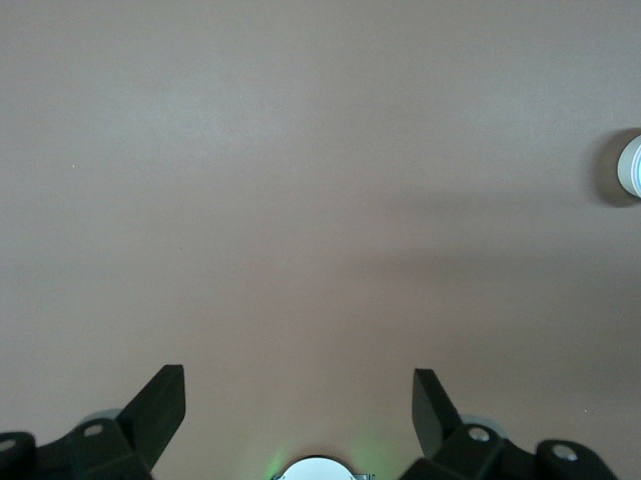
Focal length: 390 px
[request] How far does the camera sit from the spot at pixel x=251, y=431? Reply in plain English.
[reply] Around 691 mm.
[request] Estimate the distance that separates the spot at pixel x=384, y=174 and the spot at pixel x=335, y=332. Reply in plain English.
[reply] Estimated: 271 mm.
[request] Determine the distance from the spot at pixel x=251, y=431 to the spot at pixel x=432, y=102. Reply in plain English.
[reply] That's roughly 629 mm.
